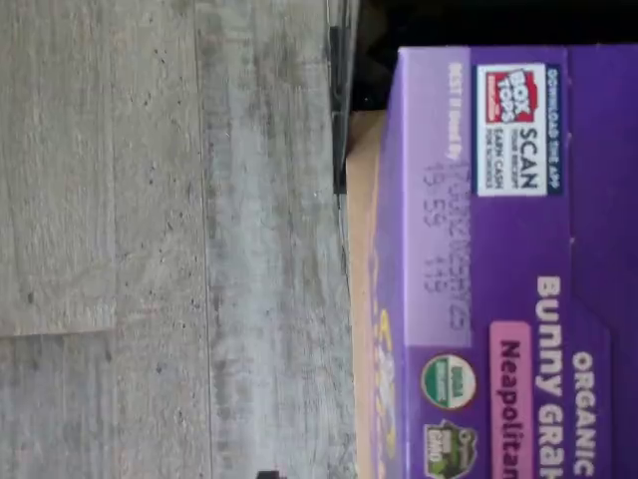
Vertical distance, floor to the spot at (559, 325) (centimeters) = 27.6
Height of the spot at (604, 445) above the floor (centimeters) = 27.5
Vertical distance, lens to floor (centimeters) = 38.5
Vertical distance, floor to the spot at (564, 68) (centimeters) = 27.6
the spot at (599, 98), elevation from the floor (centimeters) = 27.6
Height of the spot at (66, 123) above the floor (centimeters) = 0.0
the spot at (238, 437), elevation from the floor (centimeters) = 0.0
